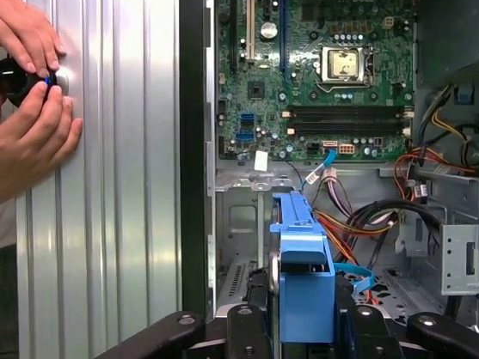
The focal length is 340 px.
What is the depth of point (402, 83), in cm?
42.2
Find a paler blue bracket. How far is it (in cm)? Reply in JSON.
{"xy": [306, 273], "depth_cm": 12.5}
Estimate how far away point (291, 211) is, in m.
0.19
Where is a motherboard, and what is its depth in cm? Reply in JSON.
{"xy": [316, 73], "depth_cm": 42.3}
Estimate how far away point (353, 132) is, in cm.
42.1
